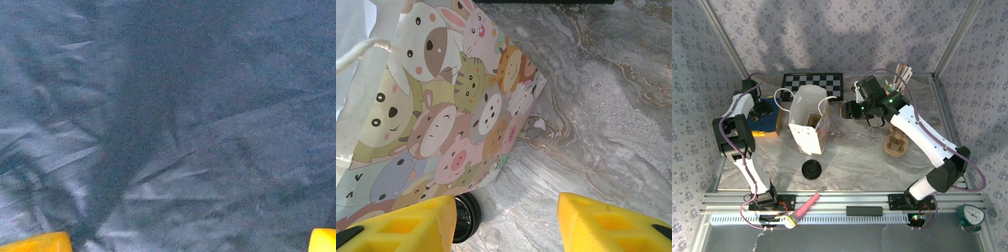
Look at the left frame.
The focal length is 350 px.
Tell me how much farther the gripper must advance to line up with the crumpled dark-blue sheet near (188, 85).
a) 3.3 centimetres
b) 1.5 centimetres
b) 1.5 centimetres
